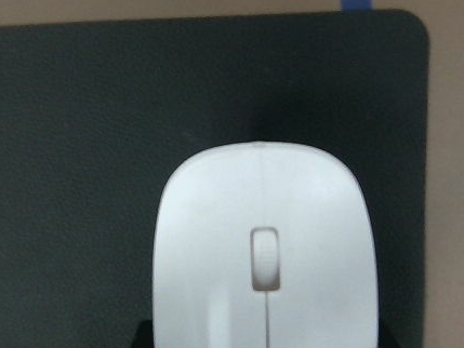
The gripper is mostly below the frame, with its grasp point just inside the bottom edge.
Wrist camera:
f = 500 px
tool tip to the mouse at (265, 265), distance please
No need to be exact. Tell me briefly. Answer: roughly 37 millimeters
